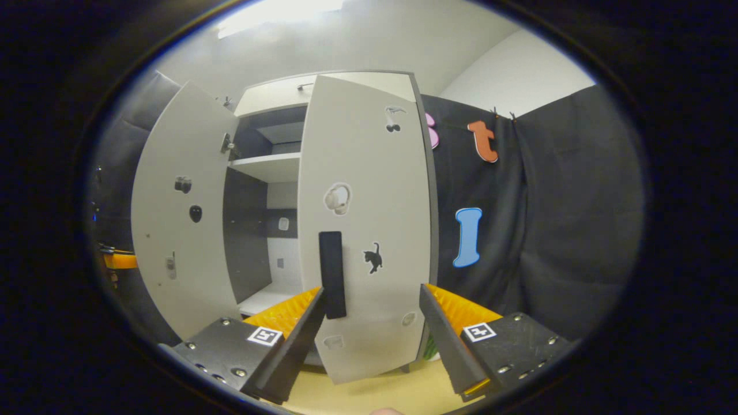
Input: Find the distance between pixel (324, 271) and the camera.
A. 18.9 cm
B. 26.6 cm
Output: B
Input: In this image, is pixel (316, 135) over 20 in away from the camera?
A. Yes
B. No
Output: B
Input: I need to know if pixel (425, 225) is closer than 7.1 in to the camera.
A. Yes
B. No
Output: B
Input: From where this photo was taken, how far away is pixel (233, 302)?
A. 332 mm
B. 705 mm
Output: A
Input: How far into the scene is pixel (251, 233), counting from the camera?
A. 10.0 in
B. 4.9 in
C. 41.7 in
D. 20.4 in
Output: D
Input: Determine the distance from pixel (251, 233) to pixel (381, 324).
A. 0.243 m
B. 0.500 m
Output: B
